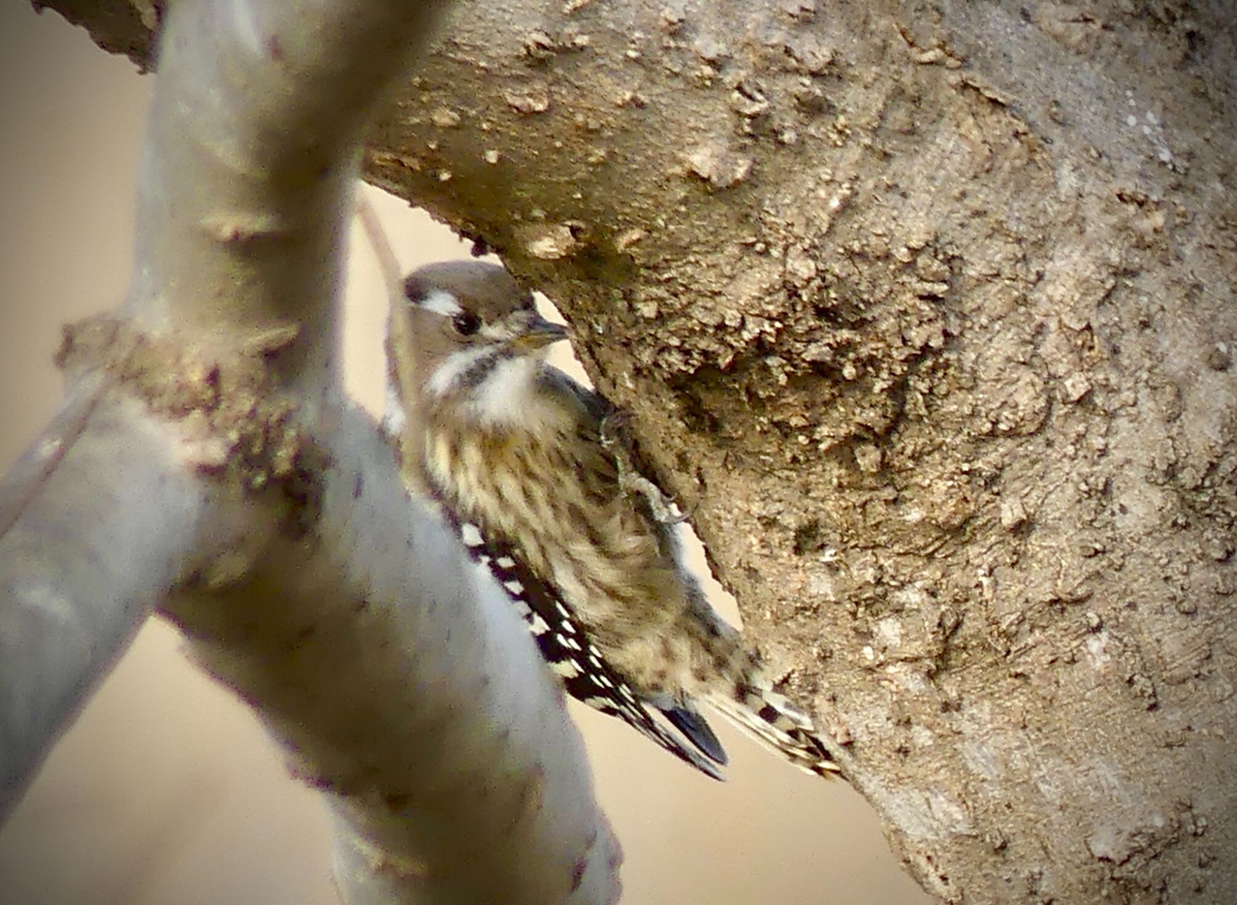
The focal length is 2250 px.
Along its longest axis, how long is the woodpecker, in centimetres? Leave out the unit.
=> 12.8
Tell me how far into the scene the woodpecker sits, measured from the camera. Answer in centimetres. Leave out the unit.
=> 44.1
